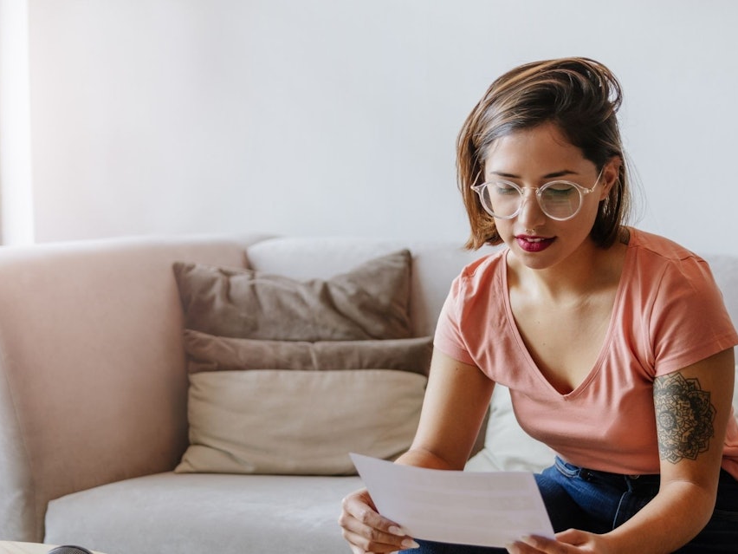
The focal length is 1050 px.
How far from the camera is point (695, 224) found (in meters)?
2.37

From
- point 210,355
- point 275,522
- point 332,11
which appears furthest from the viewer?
point 332,11

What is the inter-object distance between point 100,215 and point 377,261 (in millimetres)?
1145

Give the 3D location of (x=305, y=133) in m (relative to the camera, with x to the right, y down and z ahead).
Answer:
(-0.17, -0.39, 2.86)

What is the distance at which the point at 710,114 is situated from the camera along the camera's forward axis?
233cm

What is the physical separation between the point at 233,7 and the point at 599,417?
1.92 m

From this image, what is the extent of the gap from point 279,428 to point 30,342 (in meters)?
0.52

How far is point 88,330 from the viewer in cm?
221

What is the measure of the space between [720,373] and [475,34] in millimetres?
1513

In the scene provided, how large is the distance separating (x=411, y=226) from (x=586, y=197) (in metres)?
1.41

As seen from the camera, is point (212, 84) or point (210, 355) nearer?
point (210, 355)

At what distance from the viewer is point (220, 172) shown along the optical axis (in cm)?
300

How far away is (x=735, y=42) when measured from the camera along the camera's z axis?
7.51 feet

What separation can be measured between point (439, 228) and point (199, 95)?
2.68 feet

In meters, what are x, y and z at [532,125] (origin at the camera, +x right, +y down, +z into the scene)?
(0.21, -0.19, 1.33)

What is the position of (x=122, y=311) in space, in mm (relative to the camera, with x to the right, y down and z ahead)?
(-522, 74, 2280)

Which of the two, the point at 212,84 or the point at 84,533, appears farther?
the point at 212,84

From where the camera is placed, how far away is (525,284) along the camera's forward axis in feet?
5.01

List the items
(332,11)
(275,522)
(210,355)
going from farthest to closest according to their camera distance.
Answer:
1. (332,11)
2. (210,355)
3. (275,522)

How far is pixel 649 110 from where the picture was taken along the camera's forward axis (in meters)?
2.39

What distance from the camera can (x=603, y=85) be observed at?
1.38 metres

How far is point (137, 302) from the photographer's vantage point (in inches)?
91.2

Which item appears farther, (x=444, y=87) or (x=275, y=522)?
(x=444, y=87)
